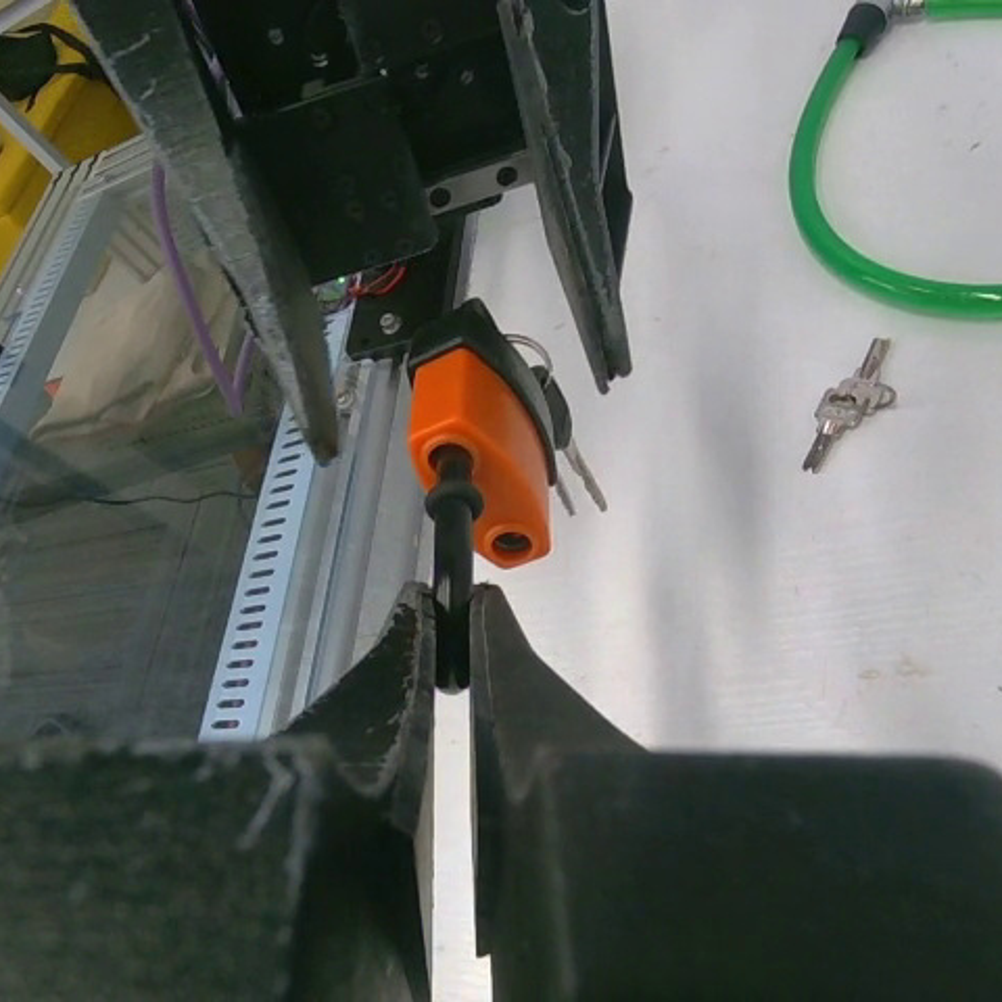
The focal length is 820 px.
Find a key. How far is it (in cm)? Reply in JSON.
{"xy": [844, 408], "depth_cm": 34.3}
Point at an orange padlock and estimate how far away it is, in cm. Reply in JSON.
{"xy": [476, 401], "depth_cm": 16.2}
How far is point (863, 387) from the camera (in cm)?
33.9
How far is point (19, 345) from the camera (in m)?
0.753
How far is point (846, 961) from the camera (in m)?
0.030
